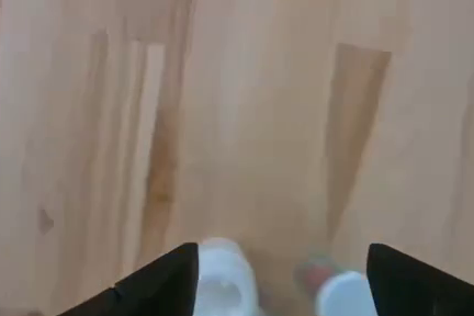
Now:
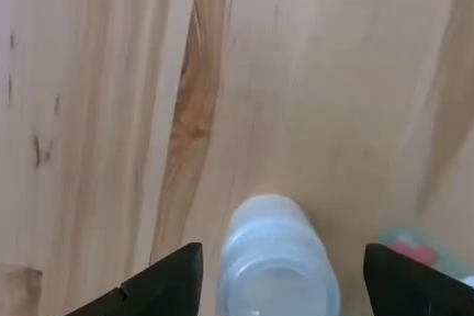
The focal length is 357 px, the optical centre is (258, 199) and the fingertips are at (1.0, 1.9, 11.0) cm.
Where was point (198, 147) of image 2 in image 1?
[164, 208]
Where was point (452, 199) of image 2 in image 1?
[348, 230]
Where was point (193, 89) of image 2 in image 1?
[159, 168]
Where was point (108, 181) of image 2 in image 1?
[97, 238]
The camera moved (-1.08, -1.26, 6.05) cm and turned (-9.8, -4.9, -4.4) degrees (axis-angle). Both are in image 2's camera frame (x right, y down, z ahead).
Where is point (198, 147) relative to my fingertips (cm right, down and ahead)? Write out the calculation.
Same point in image 1: (164, 208)
Lens distortion: small
Without the rotation = (164, 208) rotated by (9.8, 4.9, 4.4) degrees = (197, 141)
Disparity in y = 141 - 147 = -6 px, too small to triangulate
Depth by eye ≈ 14.9 cm
Right of the camera = (x - centre x) * depth / focal length = (198 - 258) * 14.9 / 357 = -2.5 cm
Down from the camera = (y - centre y) * depth / focal length = (147 - 199) * 14.9 / 357 = -2.2 cm
Offset = (right, down, depth) - fingertips = (-2.5, -2.2, 14.9) - (1.0, 1.9, 11.0) = (-3.5, -4.1, 3.9) cm
Between the fingers? no
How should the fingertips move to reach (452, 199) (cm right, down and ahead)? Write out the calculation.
Same point in image 1: (348, 230)
Lens distortion: small
Without the rotation = (348, 230) rotated by (9.8, 4.9, 4.4) degrees = (381, 177)
Disparity in x = 381 - 452 = -71 px
Pixels from centre = 381 - 258 = 123 px
Depth = (focal length * move right - pixels from centre * move ahead) / disparity = (357 * (-1.08) - 123 * 6.05) / (-71) = (-385.56 - 744.15) / (-71) = -1129.71 / (-71) = 15.9 cm
Right of the camera = (x - centre x) * depth / focal length = (452 - 258) * 15.9 / 357 = 8.6 cm
Down from the camera = (y - centre y) * depth / focal length = (199 - 199) * 15.9 / 357 = 0.0 cm
Offset = (right, down, depth) - fingertips = (8.6, 0.0, 15.9) - (1.0, 1.9, 11.0) = (7.6, -1.9, 4.9) cm
Between the fingers? no
